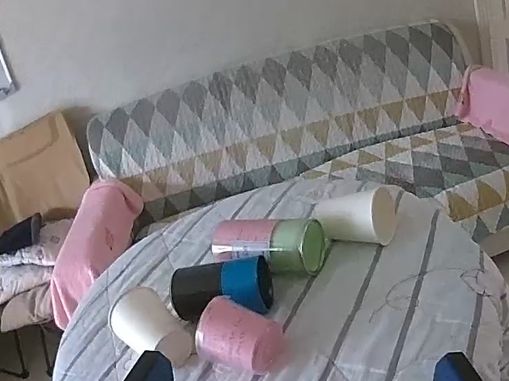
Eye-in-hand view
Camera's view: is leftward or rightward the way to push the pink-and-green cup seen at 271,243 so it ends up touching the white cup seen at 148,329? leftward
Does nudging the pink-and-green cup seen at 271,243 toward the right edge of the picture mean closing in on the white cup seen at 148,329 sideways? no
